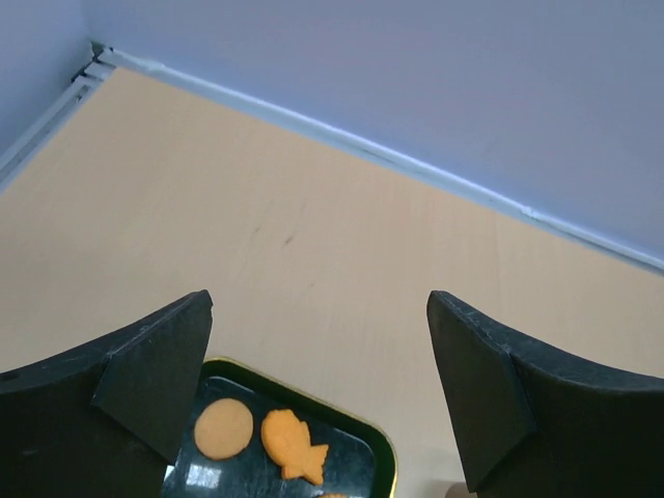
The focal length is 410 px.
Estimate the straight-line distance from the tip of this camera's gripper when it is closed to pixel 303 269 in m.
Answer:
0.253

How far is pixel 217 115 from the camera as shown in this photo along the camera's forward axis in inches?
18.63

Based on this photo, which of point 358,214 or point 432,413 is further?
point 358,214

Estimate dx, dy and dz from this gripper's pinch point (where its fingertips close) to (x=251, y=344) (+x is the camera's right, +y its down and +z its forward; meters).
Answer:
(-0.065, 0.061, 0.197)

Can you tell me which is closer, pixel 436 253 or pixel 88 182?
pixel 88 182

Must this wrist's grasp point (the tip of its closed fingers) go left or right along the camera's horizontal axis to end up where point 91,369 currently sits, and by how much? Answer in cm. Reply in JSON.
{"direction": "left", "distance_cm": 4.2}

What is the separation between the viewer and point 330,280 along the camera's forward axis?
1.327 ft

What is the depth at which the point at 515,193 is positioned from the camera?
554 mm

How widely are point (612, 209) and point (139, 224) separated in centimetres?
58.3

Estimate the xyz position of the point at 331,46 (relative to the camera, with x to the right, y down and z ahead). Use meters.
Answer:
(-0.004, -0.226, 0.437)

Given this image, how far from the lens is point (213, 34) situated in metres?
0.452

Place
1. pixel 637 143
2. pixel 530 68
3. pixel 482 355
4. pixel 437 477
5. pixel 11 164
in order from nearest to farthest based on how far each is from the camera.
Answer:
pixel 482 355 → pixel 437 477 → pixel 11 164 → pixel 530 68 → pixel 637 143

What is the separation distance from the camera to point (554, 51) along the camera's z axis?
0.397 meters

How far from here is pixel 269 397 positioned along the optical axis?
1.074 feet

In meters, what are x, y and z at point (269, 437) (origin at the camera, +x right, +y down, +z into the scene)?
(-0.048, 0.133, 0.295)

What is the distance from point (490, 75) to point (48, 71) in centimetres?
47.4

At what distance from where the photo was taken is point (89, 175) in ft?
1.248

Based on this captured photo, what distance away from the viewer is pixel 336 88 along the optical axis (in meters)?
0.478

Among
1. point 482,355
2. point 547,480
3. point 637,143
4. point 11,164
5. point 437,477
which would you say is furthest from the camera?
point 637,143

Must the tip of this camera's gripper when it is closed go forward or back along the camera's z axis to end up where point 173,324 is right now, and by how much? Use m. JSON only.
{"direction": "back", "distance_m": 0.030}

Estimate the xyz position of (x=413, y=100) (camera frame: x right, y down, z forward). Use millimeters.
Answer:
(91, -180, 471)

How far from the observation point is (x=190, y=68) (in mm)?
490

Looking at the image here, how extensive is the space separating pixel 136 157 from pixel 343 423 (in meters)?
0.324

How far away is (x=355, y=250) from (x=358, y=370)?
128 mm

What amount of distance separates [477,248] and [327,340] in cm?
23.6

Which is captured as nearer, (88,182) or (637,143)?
(88,182)

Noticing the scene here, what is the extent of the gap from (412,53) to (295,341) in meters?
0.320
